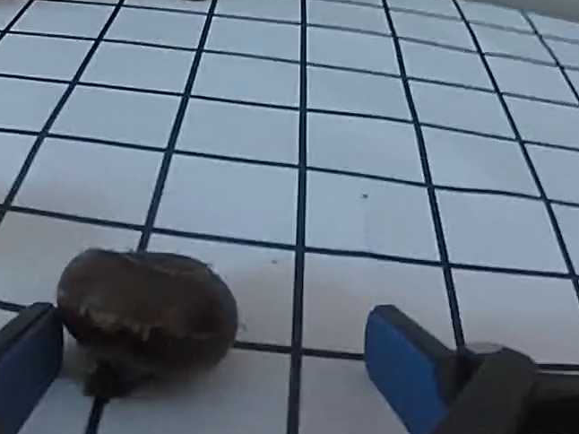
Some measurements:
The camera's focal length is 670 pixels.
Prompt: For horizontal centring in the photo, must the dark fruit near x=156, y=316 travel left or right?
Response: right

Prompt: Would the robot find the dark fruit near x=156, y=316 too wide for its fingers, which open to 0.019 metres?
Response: yep

